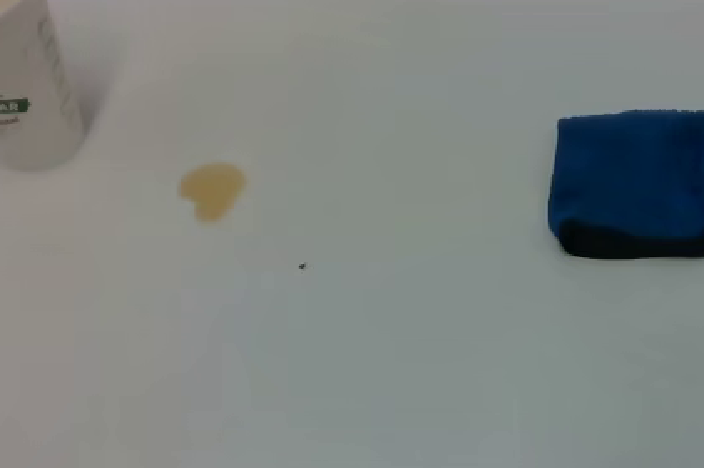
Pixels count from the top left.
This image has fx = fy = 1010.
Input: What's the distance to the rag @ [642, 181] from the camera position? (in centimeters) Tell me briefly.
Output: Measured from the camera, the rag @ [642, 181] is 62.2 cm away.
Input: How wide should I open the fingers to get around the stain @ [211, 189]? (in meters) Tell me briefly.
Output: The width across the stain @ [211, 189] works out to 0.038 m.
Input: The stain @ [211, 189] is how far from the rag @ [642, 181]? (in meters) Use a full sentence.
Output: In the real scene, the rag @ [642, 181] and the stain @ [211, 189] are separated by 0.267 m, point to point.
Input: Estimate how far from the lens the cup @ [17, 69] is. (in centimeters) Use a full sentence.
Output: The z-distance from the camera to the cup @ [17, 69] is 58.1 cm.
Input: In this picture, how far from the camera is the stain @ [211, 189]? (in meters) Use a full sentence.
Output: Along the camera's viewing axis, the stain @ [211, 189] is 0.636 m out.
